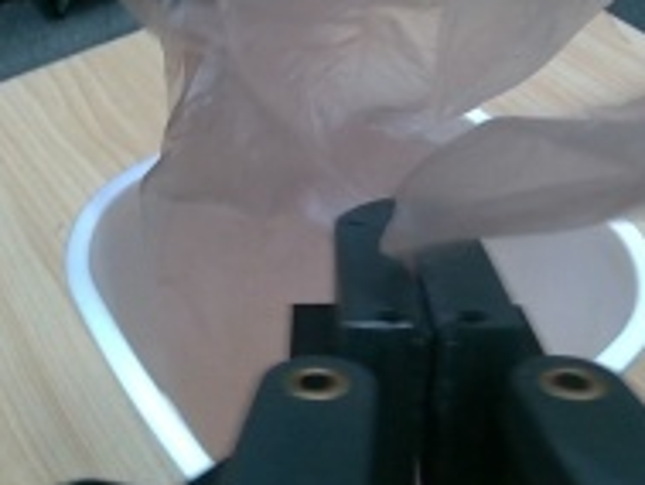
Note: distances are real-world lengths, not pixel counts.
The segment joining the spot at pixel (353, 131) and the spot at pixel (585, 343) has a length of 0.104 meters.
The spot at pixel (363, 83) and the spot at pixel (462, 469) differ in depth, and the closer of them is the spot at pixel (462, 469).
The photo places the spot at pixel (479, 80) at a depth of 0.123 meters.
Of the spot at pixel (585, 343) and the spot at pixel (390, 131), the lower depth value goes to the spot at pixel (390, 131).
The spot at pixel (353, 131) sits 0.138 meters from the camera.
The camera sees the spot at pixel (421, 483) at a depth of 0.081 meters.
